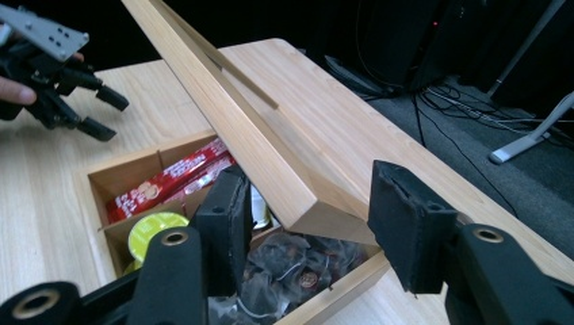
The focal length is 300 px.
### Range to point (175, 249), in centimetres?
around 6.2 cm

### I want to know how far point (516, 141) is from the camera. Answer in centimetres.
around 155.0 cm

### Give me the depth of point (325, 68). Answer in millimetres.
around 1780 mm

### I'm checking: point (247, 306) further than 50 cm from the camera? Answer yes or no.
no

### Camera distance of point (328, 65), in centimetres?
around 178.2 cm

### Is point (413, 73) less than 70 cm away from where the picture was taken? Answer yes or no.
no

